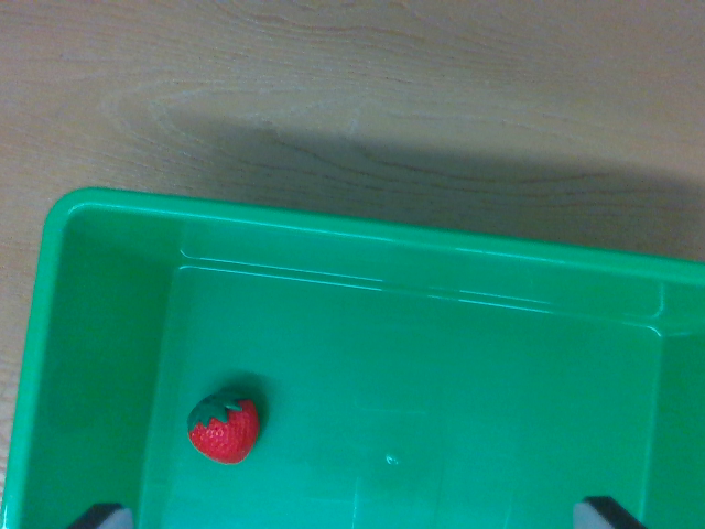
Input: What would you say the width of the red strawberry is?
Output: About 1.8 inches across.
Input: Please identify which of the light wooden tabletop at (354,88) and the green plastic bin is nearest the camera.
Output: The green plastic bin is closer.
